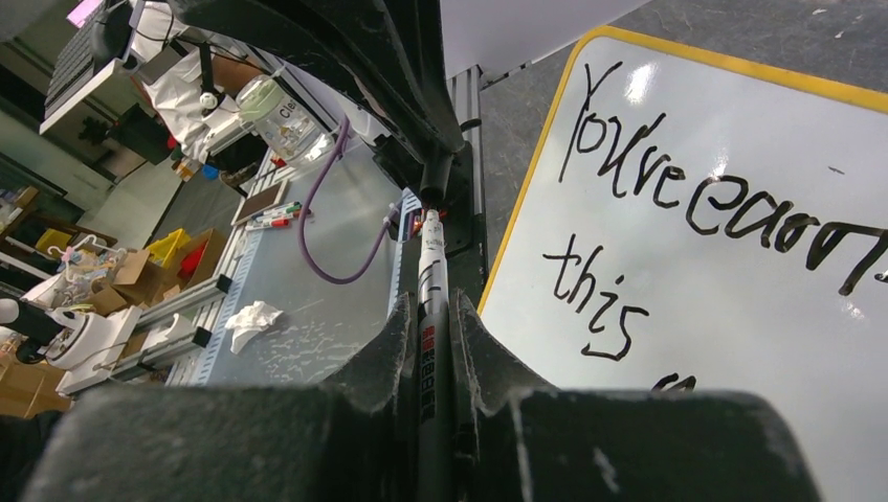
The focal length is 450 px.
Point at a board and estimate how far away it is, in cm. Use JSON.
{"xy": [692, 264], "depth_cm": 21.8}
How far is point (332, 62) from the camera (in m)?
0.161
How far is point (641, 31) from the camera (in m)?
0.588
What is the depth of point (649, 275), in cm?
24.0
